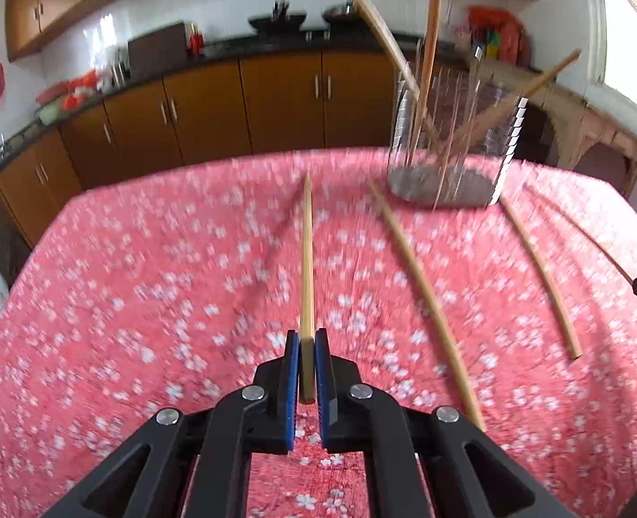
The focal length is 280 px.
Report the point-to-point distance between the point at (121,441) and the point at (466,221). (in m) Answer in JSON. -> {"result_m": 0.344}
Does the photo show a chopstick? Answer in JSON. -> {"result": true}
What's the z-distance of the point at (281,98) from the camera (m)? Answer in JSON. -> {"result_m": 1.157}
